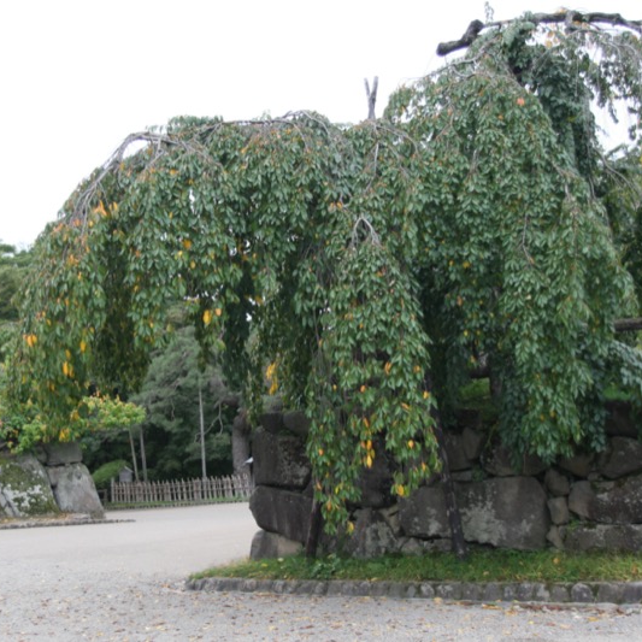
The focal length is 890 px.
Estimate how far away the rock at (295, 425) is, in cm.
976.6
